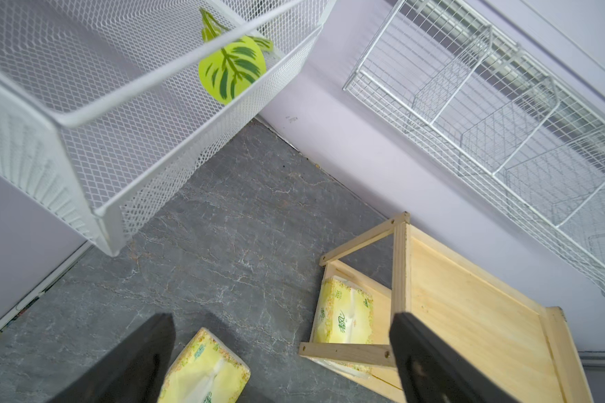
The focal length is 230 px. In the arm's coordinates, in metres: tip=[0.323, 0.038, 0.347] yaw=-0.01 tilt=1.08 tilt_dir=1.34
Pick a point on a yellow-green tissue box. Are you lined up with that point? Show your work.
Yellow-green tissue box: at (207, 376)
Spot straight below the gripper: (197, 342)
Error right in the picture ≈ 0.019 m
Error up in the picture ≈ -0.037 m
Picture right, in the arm's axes = (cos(yaw), sin(yaw)) = (cos(-0.01), sin(-0.01)) = (1.000, -0.010)
Picture up, in the arm's axes = (-sin(yaw), cos(yaw)) = (0.010, 1.000)
Move = error right × picture right + error up × picture up = 0.019 × (1.000, -0.010) + (-0.037) × (0.010, 1.000) = (0.019, -0.037) m
New position = tip + move = (0.323, 0.038) + (0.019, -0.037) = (0.342, 0.001) m
Distance to move = √(0.019² + (-0.037)²) = 0.042 m
Lined up (within 0.02 m)? 0.042 ≥ 0.02, so no
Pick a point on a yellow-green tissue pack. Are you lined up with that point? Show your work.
Yellow-green tissue pack: at (345, 309)
Spot straight below the gripper: (197, 342)
Error right in the picture ≈ 0.238 m
Error up in the picture ≈ 0.048 m
Picture right, in the arm's axes = (cos(yaw), sin(yaw)) = (cos(-0.01), sin(-0.01)) = (1.000, -0.010)
Picture up, in the arm's axes = (-sin(yaw), cos(yaw)) = (0.010, 1.000)
Move = error right × picture right + error up × picture up = 0.238 × (1.000, -0.010) + 0.048 × (0.010, 1.000) = (0.238, 0.046) m
New position = tip + move = (0.323, 0.038) + (0.238, 0.046) = (0.561, 0.084) m
Distance to move = √(0.238² + 0.046²) = 0.242 m
Lined up (within 0.02 m)? 0.242 ≥ 0.02, so no
